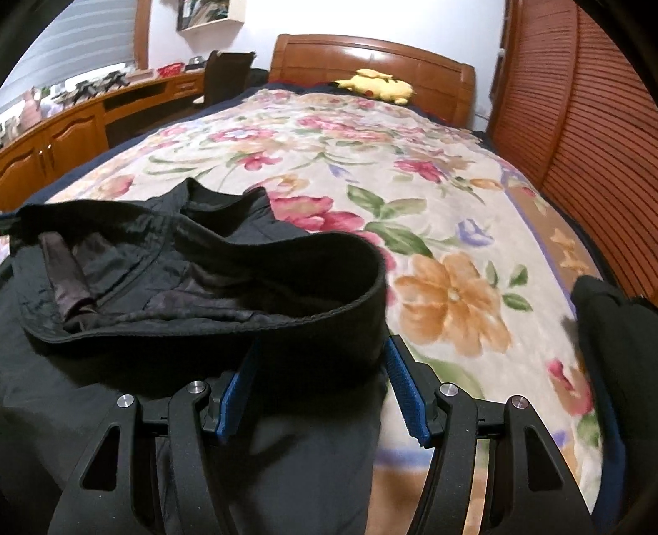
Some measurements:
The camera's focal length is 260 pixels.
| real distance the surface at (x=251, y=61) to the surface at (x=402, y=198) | 1557 millimeters. |
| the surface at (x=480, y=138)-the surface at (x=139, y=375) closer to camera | The surface at (x=139, y=375). |
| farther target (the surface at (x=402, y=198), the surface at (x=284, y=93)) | The surface at (x=284, y=93). |
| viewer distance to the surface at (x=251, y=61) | 1197 millimeters. |
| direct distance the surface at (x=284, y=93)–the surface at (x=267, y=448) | 1723 millimeters. |
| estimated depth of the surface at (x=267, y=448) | 110 millimeters. |
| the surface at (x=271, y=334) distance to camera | 102 millimeters. |
